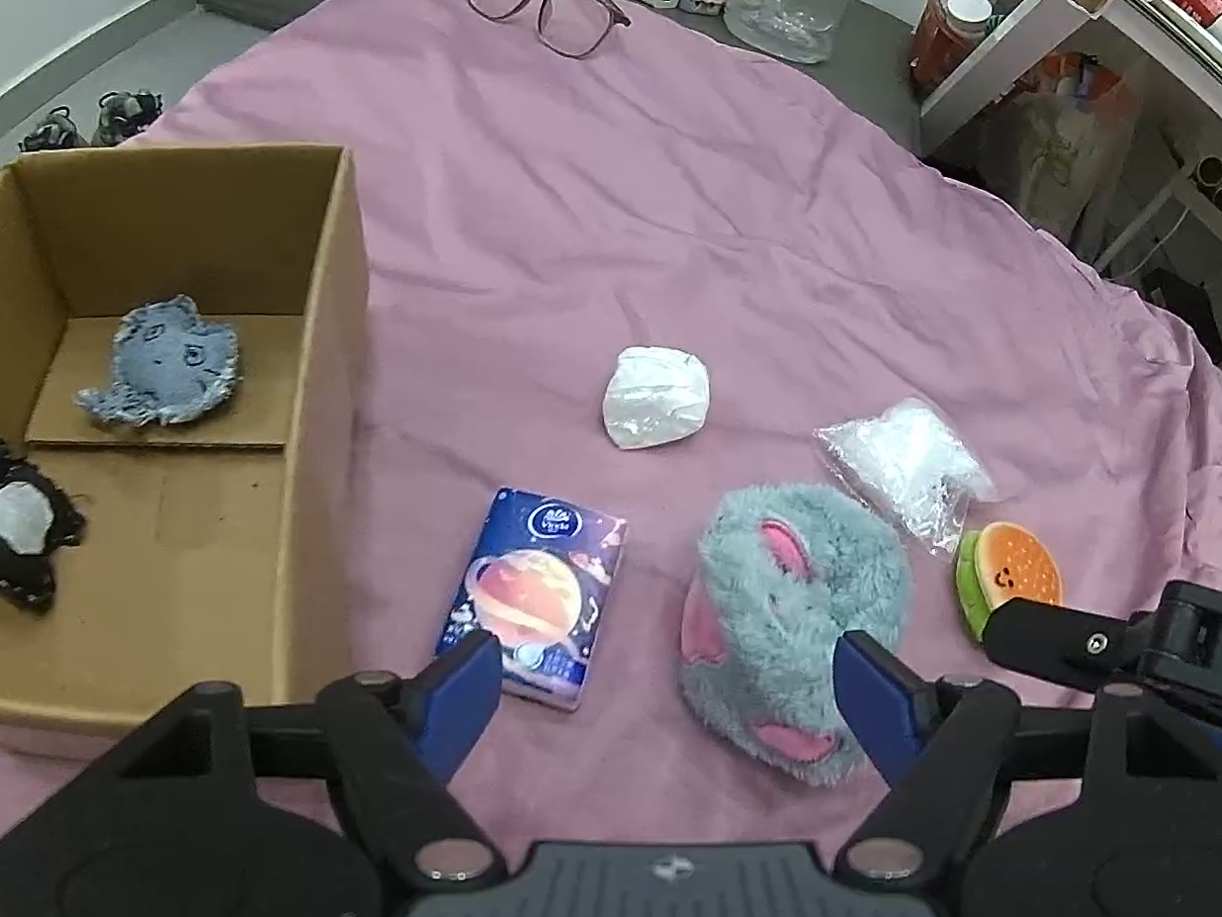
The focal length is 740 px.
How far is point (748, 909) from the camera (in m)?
0.05
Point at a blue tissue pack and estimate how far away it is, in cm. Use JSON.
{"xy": [535, 591], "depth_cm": 24.9}
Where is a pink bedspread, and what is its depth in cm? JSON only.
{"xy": [579, 225], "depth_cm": 37.6}
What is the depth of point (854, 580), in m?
0.23
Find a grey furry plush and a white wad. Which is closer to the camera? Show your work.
Grey furry plush: pixel (792, 600), depth ≈ 22.7 cm
White wad: pixel (655, 400), depth ≈ 30.6 cm
Compare the depths: 22.7 < 30.6
Closer to the camera: grey furry plush
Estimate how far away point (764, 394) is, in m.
0.35
